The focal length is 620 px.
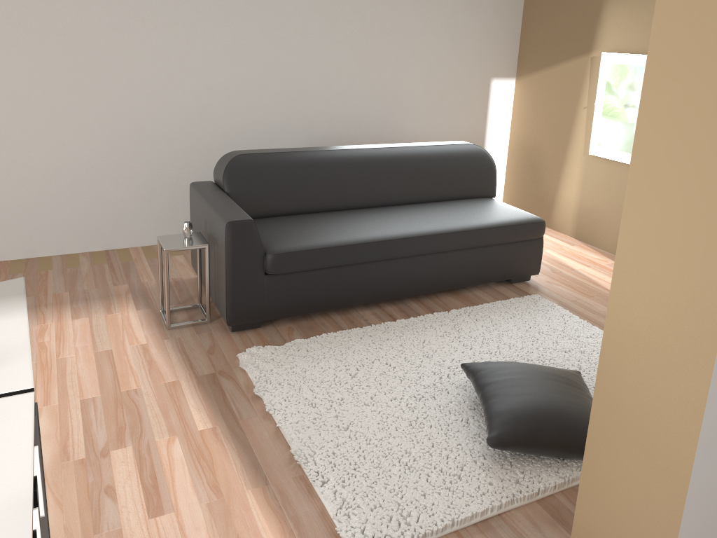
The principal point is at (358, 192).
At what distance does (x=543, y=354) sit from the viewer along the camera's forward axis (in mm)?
3233

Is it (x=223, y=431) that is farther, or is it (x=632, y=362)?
(x=223, y=431)

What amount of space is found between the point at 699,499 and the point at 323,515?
4.26 ft

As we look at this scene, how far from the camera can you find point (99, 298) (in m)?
3.73

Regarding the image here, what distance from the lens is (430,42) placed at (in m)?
5.30

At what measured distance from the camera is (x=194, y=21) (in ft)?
14.4

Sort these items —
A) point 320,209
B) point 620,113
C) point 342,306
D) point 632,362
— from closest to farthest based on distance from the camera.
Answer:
1. point 632,362
2. point 342,306
3. point 320,209
4. point 620,113

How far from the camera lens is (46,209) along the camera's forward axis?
427 centimetres

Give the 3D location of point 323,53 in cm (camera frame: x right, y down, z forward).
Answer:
(-28, -110, 489)

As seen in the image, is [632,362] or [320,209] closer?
[632,362]

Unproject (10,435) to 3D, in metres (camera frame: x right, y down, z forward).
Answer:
(-0.79, 0.55, 1.41)

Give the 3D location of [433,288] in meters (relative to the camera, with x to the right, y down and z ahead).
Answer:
(0.47, 0.60, 3.88)

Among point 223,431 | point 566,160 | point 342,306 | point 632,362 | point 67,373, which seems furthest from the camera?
point 566,160

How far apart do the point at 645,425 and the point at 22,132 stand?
4.08 m

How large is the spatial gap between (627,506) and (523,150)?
15.3 feet

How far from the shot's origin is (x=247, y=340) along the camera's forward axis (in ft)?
10.8

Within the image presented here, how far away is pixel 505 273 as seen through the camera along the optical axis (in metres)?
4.13

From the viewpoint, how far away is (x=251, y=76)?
468 cm

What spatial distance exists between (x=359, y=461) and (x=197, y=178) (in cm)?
287

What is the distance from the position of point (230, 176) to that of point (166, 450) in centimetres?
178

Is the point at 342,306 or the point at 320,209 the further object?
the point at 320,209

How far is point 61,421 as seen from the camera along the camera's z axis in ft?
8.42

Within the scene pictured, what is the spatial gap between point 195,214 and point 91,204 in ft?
3.47
